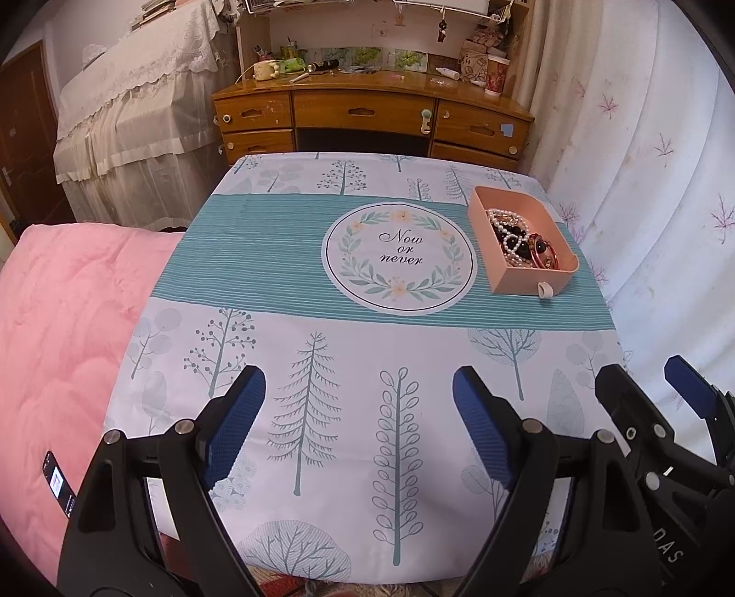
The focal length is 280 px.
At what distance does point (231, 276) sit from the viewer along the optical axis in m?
0.333

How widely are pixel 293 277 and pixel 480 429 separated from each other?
11.29 inches

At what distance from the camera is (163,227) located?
125.4 cm

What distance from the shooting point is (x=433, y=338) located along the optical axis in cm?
28.5

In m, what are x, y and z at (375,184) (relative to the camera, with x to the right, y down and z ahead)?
(0.028, -0.177, 0.462)

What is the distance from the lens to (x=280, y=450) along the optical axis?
0.212m

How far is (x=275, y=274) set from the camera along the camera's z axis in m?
0.337

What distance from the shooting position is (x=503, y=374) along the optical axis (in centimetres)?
25.8

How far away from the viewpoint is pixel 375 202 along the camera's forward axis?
0.428 metres

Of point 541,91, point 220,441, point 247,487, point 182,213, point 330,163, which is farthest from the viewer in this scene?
point 182,213

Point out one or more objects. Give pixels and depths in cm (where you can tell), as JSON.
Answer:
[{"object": "pink bed", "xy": [60, 331]}, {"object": "wooden desk", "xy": [368, 110], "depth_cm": 82.6}, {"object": "tree-print cloth", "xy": [322, 349], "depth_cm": 27.7}, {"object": "pink drawer-like box", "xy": [528, 280], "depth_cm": 29.8}]

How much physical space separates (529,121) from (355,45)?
917 mm

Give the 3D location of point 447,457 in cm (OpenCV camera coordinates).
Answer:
(7.9, 15.1, 20.9)

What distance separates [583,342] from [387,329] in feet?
0.857

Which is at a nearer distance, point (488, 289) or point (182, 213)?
point (488, 289)

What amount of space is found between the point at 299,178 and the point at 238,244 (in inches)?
7.18

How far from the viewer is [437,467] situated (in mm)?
204

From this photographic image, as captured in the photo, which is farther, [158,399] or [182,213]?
[182,213]
